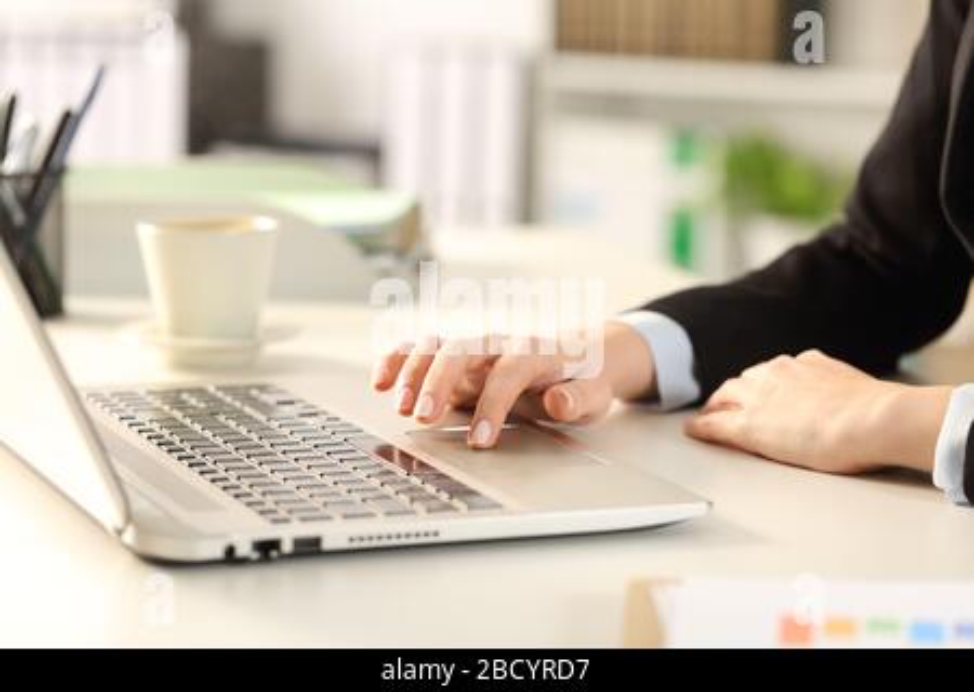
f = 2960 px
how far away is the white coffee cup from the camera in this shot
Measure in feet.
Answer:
Depth: 5.6 ft.
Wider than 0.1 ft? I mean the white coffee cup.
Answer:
Yes.
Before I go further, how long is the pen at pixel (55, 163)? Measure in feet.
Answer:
0.4 ft, roughly.
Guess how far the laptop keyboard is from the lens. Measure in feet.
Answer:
Somewhere near 4.6 ft.
